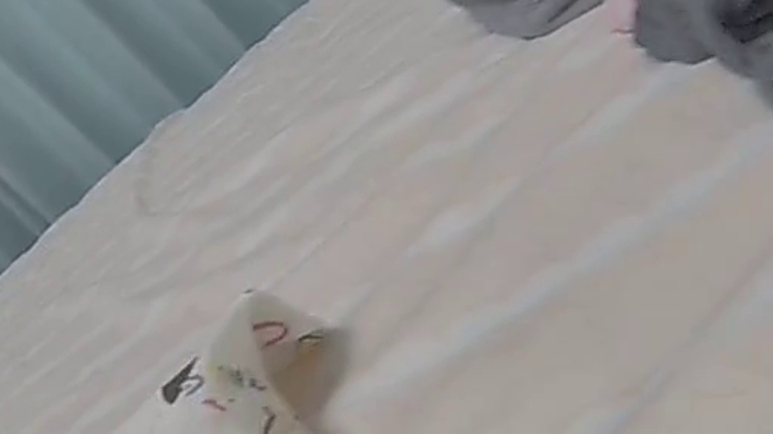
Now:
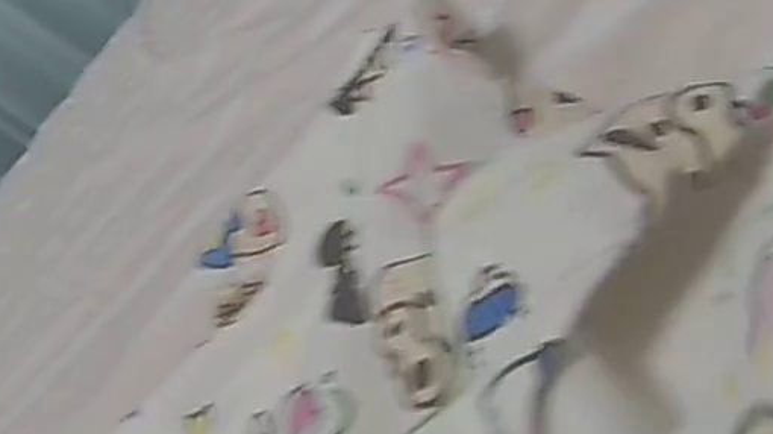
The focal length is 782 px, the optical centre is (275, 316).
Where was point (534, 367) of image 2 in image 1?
out of view
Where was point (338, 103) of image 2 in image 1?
[167, 391]
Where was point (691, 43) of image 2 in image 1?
[456, 426]
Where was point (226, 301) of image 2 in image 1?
out of view
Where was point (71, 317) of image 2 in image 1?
out of view
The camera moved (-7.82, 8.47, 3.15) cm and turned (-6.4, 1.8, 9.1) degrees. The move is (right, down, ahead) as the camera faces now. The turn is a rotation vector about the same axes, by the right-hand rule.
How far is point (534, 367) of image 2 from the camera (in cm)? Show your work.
Match in image 1: out of view, so can't triangulate
Depth ≈ 16.7 cm
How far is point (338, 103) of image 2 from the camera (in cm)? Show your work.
Match in image 1: (167, 391)
Lens distortion: small
Corrected for the turn = (167, 391) rotated by (6.4, -1.8, -9.1) degrees = (149, 322)
Shift in y = 322 - 103 = 219 px
Pixels from centre = 322 - 316 = 6 px
Depth = (focal length × move down - pixels from centre × move ahead) / shift = (782 × 8.47 - 6 × 3.15) / 219 = (6623.54 - 18.9) / 219 = 6604.64 / 219 = 30.2 cm
